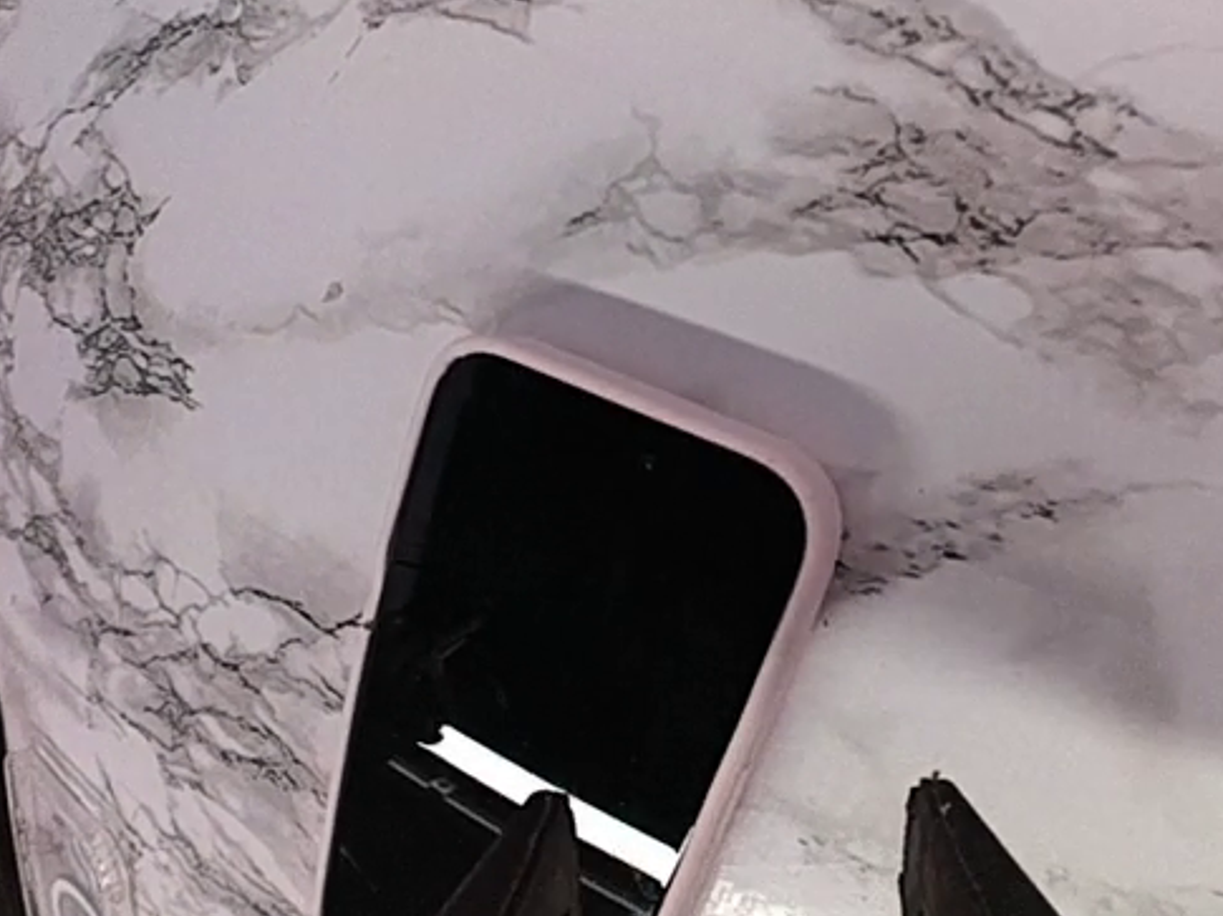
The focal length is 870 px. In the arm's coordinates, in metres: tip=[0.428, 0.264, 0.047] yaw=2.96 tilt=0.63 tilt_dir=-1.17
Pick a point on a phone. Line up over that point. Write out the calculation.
Phone: pixel (611, 556)
Spot straight below the gripper: (834, 730)
Error right in the image ≈ -0.031 m
Error up in the image ≈ 0.030 m
Image right, in the arm's axes = (cos(yaw), sin(yaw)) = (cos(2.96), sin(2.96)) = (-0.984, 0.181)
Image up, in the arm's axes = (-sin(yaw), cos(yaw)) = (-0.181, -0.984)
Move = error right × image right + error up × image up = -0.031 × (-0.984, 0.181) + 0.030 × (-0.181, -0.984) = (0.025, -0.035) m
New position = tip + move = (0.428, 0.264) + (0.025, -0.035) = (0.453, 0.229) m
Distance to move = √(0.025² + (-0.035)²) = 0.043 m
Lined up already (within 0.02 m)? 0.043 ≥ 0.02, so no
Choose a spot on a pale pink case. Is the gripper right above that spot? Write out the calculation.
Pale pink case: pixel (790, 463)
Spot straight below the gripper: (834, 730)
Error right in the image ≈ -0.003 m
Error up in the image ≈ 0.043 m
Image right, in the arm's axes = (cos(yaw), sin(yaw)) = (cos(2.96), sin(2.96)) = (-0.984, 0.181)
Image up, in the arm's axes = (-sin(yaw), cos(yaw)) = (-0.181, -0.984)
Move = error right × image right + error up × image up = -0.003 × (-0.984, 0.181) + 0.043 × (-0.181, -0.984) = (-0.005, -0.043) m
New position = tip + move = (0.428, 0.264) + (-0.005, -0.043) = (0.423, 0.221) m
Distance to move = √((-0.005)² + (-0.043)²) = 0.043 m
Lined up (within 0.02 m)? 0.043 ≥ 0.02, so no
